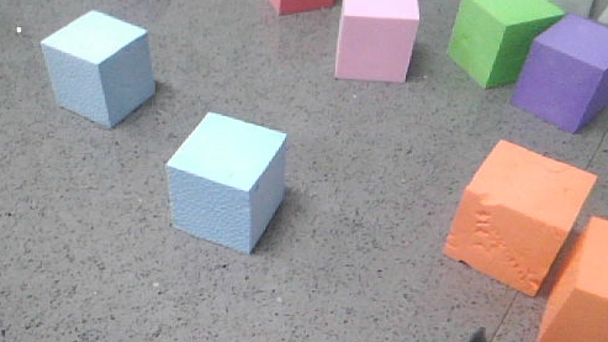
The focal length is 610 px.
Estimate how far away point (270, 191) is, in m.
0.41
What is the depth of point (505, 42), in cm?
50.8
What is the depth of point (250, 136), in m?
0.40
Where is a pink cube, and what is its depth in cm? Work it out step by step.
Pixel: (379, 21)
Opposite edges: (339, 29), (414, 35)
Size in pixels = √((414 − 339)² + (35 − 29)²) = 75 px
True size ≈ 6.2 cm
Distance = focal length × true size ÷ size in pixels = 610 × 6.2 ÷ 75 = 50.4 cm
